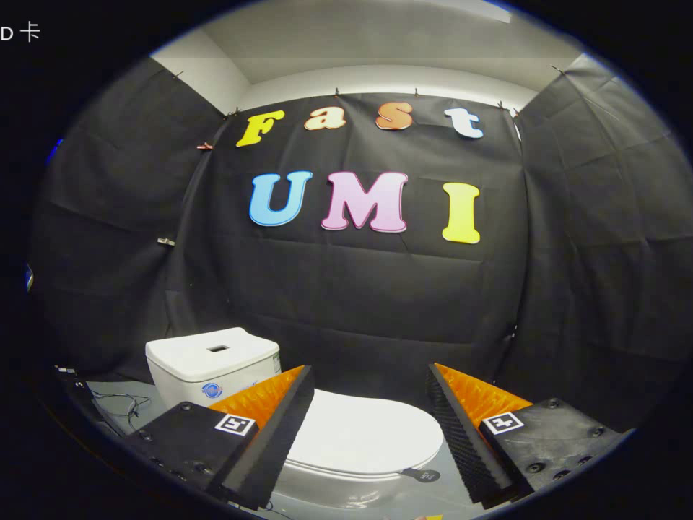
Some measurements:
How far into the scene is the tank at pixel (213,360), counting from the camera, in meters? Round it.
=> Maybe 0.45 m.
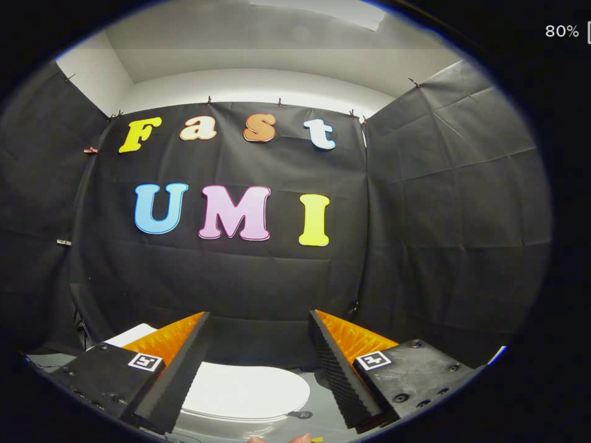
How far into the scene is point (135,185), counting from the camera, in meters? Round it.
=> Maybe 0.88 m.
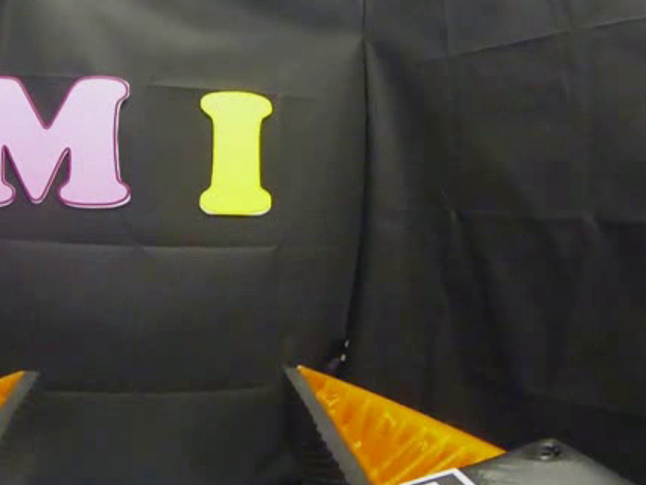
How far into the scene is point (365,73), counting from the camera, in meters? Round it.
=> Maybe 1.26 m.
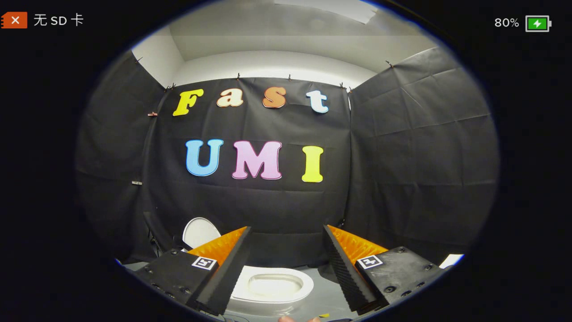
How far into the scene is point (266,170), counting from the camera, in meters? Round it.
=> Maybe 1.07 m.
